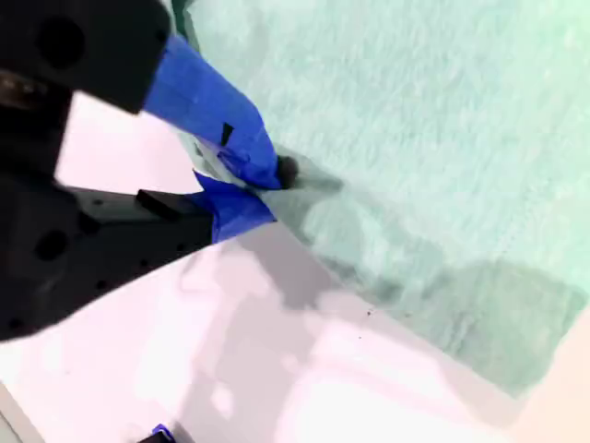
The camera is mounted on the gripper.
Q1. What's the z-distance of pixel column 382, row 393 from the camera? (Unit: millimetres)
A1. 109 millimetres

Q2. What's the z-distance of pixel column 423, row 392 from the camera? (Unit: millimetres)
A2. 103 millimetres

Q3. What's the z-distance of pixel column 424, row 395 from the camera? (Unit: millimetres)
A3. 103 millimetres

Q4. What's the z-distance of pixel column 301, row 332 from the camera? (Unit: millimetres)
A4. 123 millimetres

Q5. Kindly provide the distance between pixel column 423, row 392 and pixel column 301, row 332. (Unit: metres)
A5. 0.039 metres

